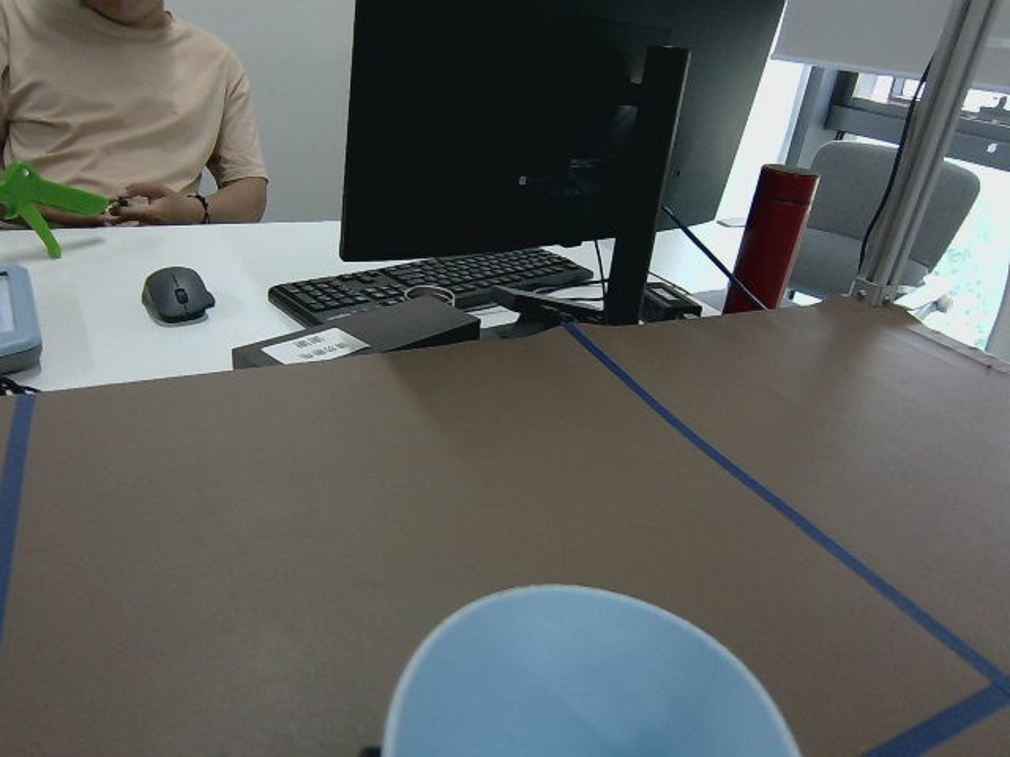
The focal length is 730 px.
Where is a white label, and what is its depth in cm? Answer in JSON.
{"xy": [324, 346], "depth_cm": 51.3}
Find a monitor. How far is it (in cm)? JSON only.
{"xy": [496, 111], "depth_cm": 66.6}
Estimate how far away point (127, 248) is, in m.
0.961
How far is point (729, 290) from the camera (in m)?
0.786
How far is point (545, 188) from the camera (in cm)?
72.0
